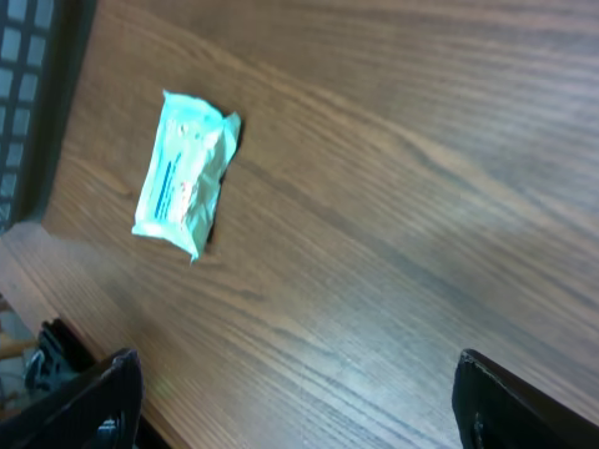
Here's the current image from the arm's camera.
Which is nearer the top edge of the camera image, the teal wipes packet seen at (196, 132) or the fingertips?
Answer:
The teal wipes packet seen at (196, 132) is nearer the top of the camera image than the fingertips.
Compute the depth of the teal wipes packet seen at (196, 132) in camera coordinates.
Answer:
I'd say 316 millimeters.
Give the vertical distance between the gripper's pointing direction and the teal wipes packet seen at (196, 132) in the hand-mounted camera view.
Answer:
Jog 4 millimeters up.
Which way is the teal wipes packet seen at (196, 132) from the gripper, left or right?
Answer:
Left, that's it.
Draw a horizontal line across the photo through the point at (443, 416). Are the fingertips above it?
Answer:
Yes.
